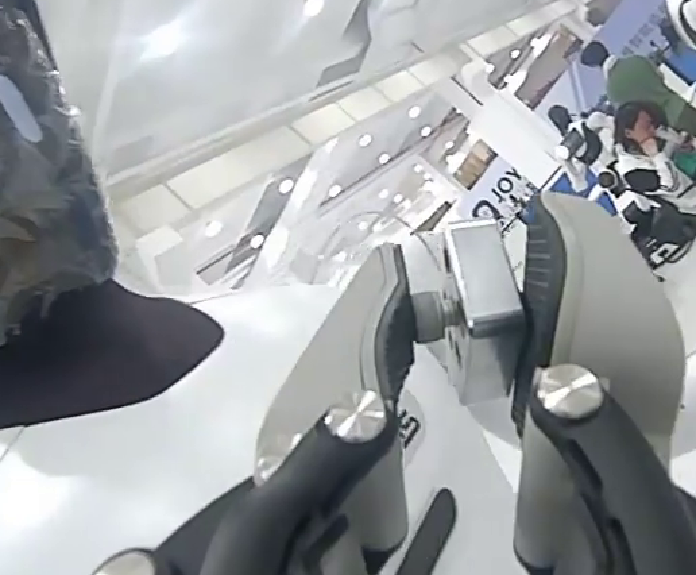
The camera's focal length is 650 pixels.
Operator: Please tell me the depth of the spot at pixel column 234, row 450 as seen from the camera.
Robot: 1.0 feet.
Operator: Along the viewing direction, how far away is the spot at pixel column 459, row 65?
Robot: 23.1 feet.
Operator: I'd like the distance from the camera to the spot at pixel column 234, row 45.
Robot: 17.6 feet.
Operator: Is the spot at pixel column 265, row 104 more than 33 feet from where the picture was taken? Return a boolean.
Robot: False
